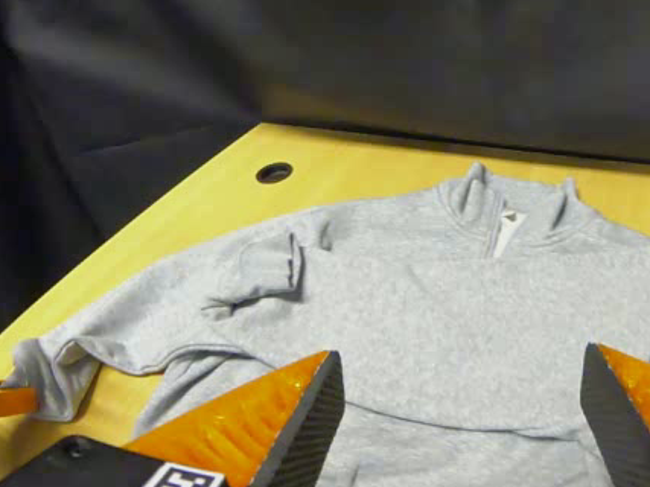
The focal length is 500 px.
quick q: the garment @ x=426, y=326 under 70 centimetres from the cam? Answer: Yes.
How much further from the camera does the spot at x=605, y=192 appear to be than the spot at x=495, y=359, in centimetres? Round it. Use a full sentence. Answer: Along the optical axis, the spot at x=605, y=192 is offset behind the spot at x=495, y=359 by 12 centimetres.
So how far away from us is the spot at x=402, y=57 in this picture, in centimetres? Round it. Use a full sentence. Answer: Looking through the camera, the spot at x=402, y=57 is about 56 centimetres away.
